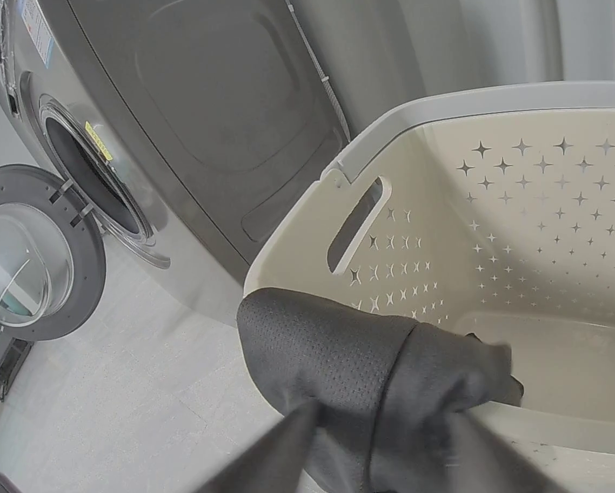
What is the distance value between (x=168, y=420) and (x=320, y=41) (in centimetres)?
97.2

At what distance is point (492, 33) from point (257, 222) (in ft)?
2.033

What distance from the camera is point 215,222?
374 millimetres

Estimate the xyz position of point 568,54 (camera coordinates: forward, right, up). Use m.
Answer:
(0.358, 0.524, 0.426)

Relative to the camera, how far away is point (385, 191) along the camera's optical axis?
0.261m

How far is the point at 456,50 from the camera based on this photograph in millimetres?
498

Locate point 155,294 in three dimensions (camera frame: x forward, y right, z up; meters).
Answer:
(1.152, -0.651, -0.194)

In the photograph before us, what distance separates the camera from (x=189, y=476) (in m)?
0.468

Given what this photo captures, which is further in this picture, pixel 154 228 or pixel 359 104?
pixel 359 104

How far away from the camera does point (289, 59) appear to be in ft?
1.495

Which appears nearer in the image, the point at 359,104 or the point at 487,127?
the point at 487,127

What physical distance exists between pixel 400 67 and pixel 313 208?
605 millimetres

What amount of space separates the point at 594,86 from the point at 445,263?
268 mm

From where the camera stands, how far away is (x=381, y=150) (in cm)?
25.2

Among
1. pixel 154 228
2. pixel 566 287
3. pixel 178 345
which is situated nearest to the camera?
pixel 566 287

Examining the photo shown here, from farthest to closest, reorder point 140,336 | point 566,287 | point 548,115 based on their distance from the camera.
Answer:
point 140,336, point 566,287, point 548,115

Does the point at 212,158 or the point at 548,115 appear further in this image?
the point at 212,158

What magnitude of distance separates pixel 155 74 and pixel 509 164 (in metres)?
0.411

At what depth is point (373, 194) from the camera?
0.272 m

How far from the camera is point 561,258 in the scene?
10.05 inches

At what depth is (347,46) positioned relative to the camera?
23.51 inches

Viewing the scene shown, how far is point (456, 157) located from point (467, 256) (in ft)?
0.508

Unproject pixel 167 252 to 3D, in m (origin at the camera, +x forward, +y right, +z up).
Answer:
(0.494, -0.252, -0.009)
